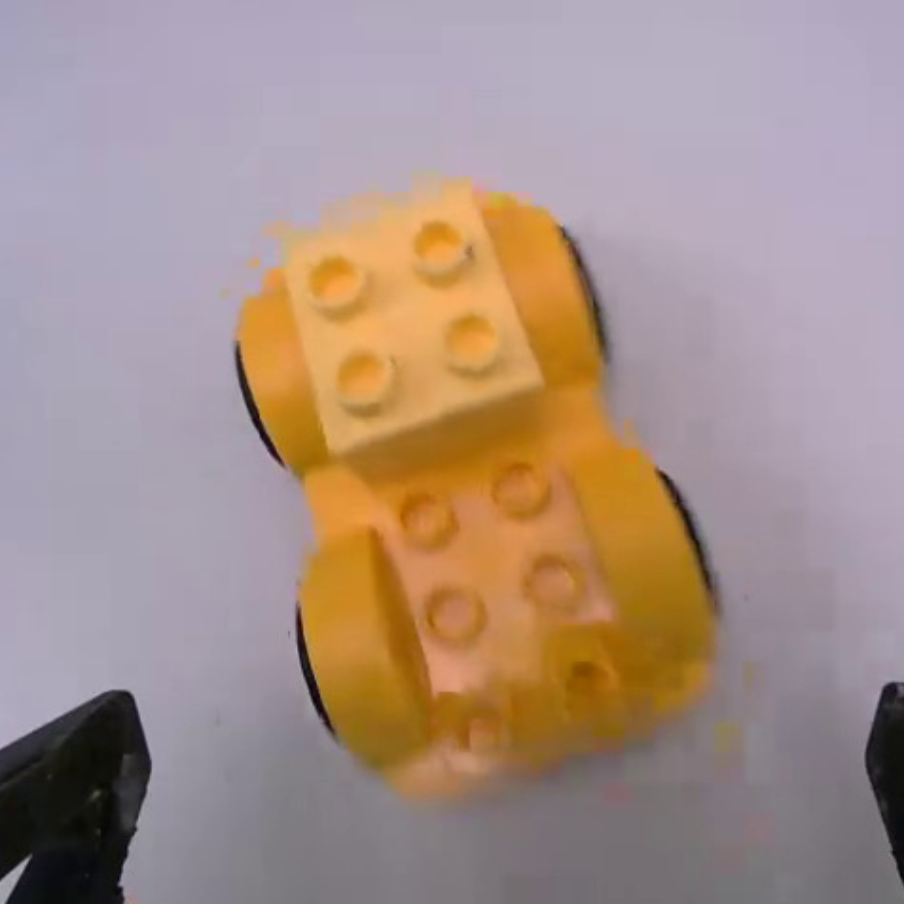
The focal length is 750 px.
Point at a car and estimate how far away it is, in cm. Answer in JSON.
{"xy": [493, 609], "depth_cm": 11.1}
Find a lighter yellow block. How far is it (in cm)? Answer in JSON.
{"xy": [404, 323], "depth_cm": 10.7}
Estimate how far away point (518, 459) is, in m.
0.12
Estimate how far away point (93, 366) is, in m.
0.16
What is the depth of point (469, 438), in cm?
11.1
